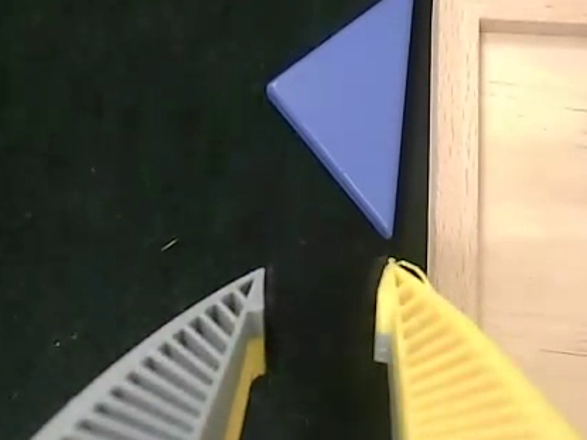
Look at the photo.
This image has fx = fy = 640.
Question: How far is the violet-blue triangle at (355, 106) from where the picture was taken? A rough figure will do. Tell me briefly.
Answer: The violet-blue triangle at (355, 106) sits about 0.16 metres away.

Question: Quick one: depth of the spot at pixel (70, 369)? A rough figure will do. Tell me briefly.
Answer: Maybe 0.15 metres.

Question: Determine the distance from the violet-blue triangle at (355, 106) to the spot at pixel (395, 232). A rough figure will do. Tell me briefly.
Answer: It comes to 0.03 metres.

Question: Please report the distance between the lens and the spot at pixel (512, 51). A rough figure will do. Tell me briefly.
Answer: Close to 0.17 metres.

Question: Estimate the distance from the camera to the spot at pixel (576, 320). A rough figure will do. Tell me briefly.
Answer: Roughly 0.16 metres.

Question: Give an estimate of the distance between the spot at pixel (576, 320) and the spot at pixel (521, 245). A rough figure will do. Tell me briefly.
Answer: They're about 0.02 metres apart.

Question: Camera distance of the spot at pixel (521, 245)? A rough figure will do. Tell me briefly.
Answer: I'd say 0.16 metres.

